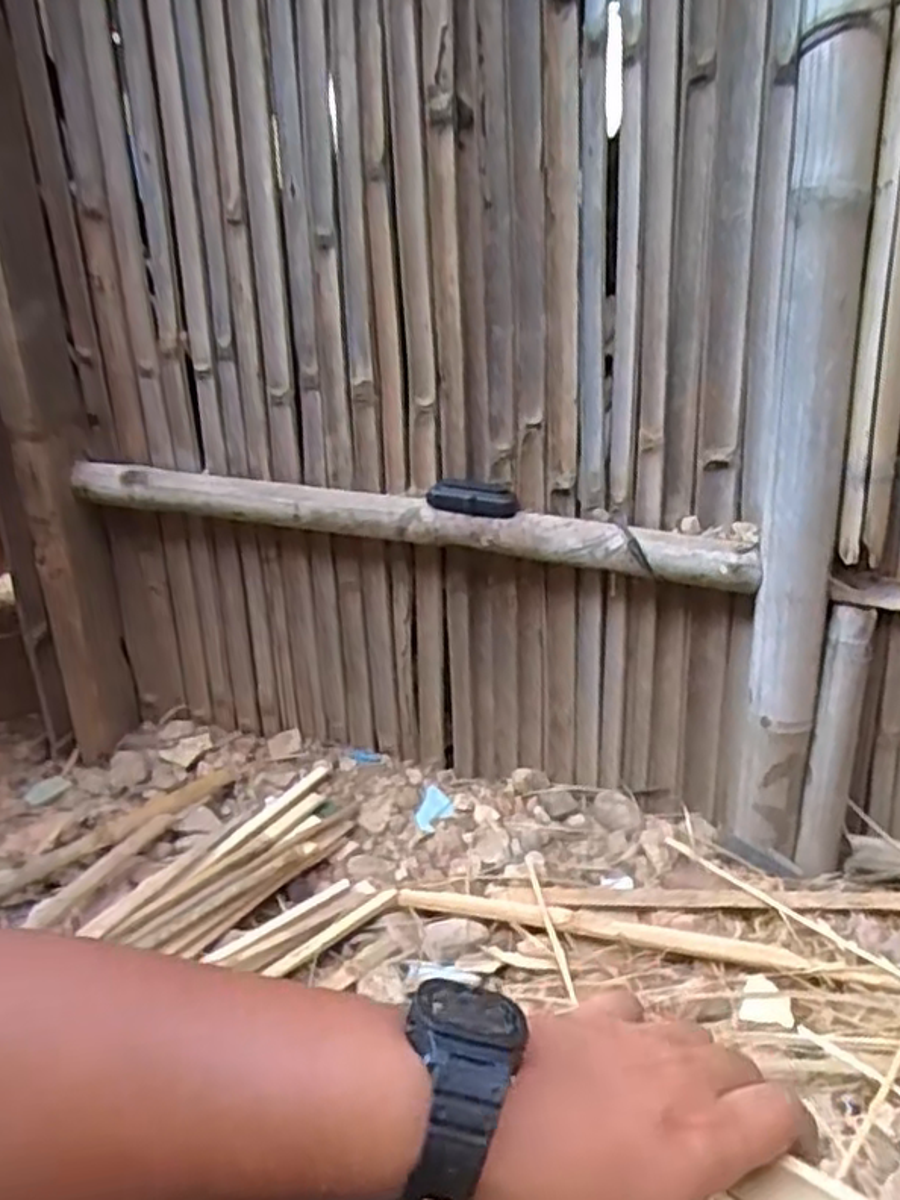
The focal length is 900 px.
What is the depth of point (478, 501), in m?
1.117
